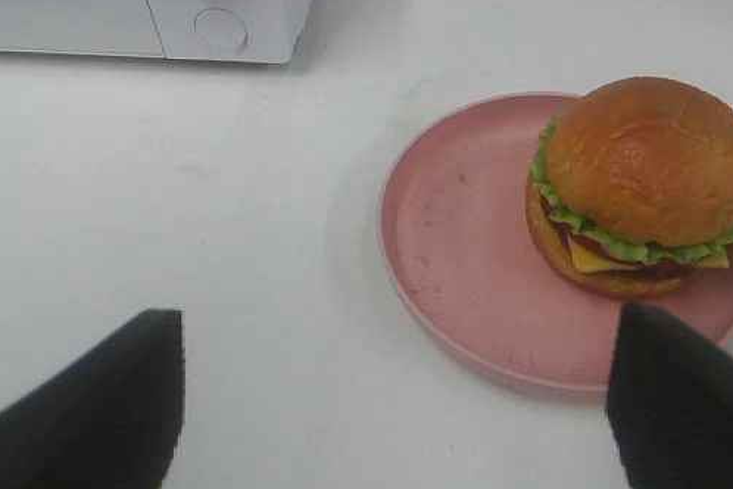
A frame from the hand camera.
fingertip proximity the pink plate at (x=471, y=243) or the burger at (x=648, y=176) ... the burger
